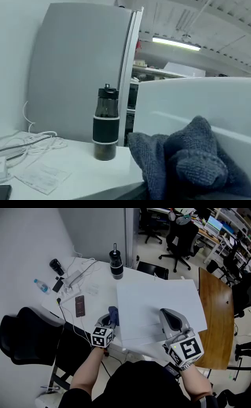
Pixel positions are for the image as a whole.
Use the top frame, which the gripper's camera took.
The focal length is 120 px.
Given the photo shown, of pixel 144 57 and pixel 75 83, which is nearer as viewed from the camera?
pixel 75 83

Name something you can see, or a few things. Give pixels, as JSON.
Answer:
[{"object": "cloth", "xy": [196, 160]}]

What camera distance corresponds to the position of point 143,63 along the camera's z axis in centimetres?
311.4

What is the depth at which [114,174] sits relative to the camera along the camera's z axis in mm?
319

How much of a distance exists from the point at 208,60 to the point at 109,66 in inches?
154.05

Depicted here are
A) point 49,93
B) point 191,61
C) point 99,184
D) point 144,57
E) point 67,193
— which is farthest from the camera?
point 144,57

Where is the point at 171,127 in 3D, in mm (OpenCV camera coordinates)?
(50, 30, 121)

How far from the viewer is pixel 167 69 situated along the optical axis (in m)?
3.678

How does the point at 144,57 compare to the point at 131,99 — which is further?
the point at 144,57

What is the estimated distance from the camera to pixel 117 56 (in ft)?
2.066

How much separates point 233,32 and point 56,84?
3.277 meters

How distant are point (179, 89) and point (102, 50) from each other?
0.585m

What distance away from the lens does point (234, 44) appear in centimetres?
221.3

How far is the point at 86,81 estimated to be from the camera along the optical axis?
2.050ft

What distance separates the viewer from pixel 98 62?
62.6cm

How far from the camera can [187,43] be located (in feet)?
8.094

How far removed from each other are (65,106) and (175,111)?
0.621 m

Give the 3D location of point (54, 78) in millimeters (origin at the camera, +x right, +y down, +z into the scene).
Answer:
(-373, -123, 617)
